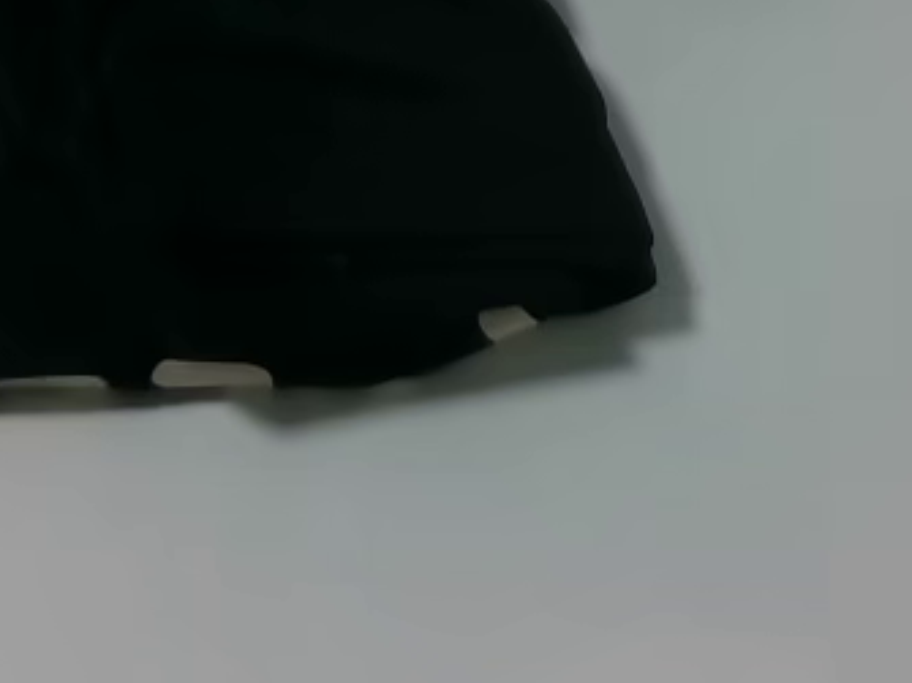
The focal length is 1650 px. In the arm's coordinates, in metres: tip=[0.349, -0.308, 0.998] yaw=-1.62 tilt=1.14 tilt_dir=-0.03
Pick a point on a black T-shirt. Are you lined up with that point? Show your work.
Black T-shirt: at (99, 107)
Spot straight below the gripper: below the picture
Error right in the picture ≈ -0.110 m
Error up in the picture ≈ 0.278 m
Picture right, in the arm's axes = (cos(yaw), sin(yaw)) = (cos(-1.62), sin(-1.62)) = (-0.049, -0.999)
Picture up, in the arm's axes = (-sin(yaw), cos(yaw)) = (0.999, -0.049)
Move = error right * picture right + error up * picture up = -0.110 * (-0.049, -0.999) + 0.278 * (0.999, -0.049) = (0.283, 0.096) m
Target = tip + move = (0.349, -0.308) + (0.283, 0.096) = (0.632, -0.212) m
Distance to move = sqrt(0.283^2 + 0.096^2) = 0.299 m
Lined up (within 0.02 m)? 0.299 >= 0.02, so no
